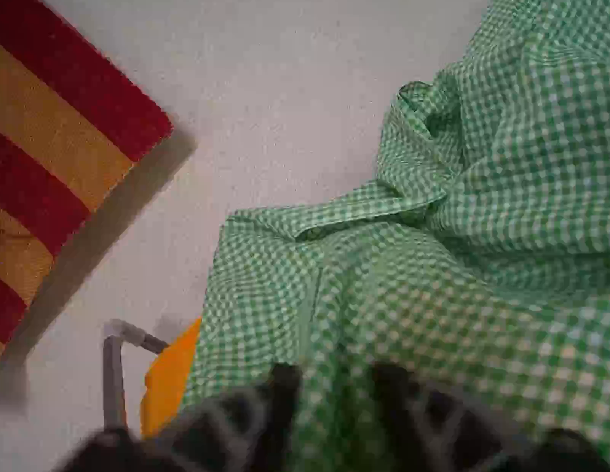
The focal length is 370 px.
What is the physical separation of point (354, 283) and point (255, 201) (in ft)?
0.712

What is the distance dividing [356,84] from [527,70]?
0.711 feet

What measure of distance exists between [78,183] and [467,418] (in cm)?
31.1

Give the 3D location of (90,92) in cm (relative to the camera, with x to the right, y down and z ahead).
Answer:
(-16.2, -10.9, 27.6)

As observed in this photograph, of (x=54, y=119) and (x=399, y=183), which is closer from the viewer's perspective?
(x=399, y=183)

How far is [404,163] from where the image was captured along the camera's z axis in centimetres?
25.2

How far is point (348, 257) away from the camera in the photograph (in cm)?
16.8

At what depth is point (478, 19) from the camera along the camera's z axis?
383mm

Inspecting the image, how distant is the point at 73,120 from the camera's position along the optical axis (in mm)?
278

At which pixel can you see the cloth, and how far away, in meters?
(592, 215), 0.135 meters

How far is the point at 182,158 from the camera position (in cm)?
32.4

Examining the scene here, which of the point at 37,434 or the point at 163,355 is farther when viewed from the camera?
the point at 37,434

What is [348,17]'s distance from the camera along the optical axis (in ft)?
1.102

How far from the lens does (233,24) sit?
1.005 feet

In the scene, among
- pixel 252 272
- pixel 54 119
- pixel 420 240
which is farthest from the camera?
pixel 54 119

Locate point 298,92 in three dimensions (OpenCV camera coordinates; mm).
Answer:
(-6, -130, 341)

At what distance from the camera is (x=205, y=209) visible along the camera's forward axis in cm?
34.3

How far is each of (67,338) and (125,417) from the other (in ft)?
0.557
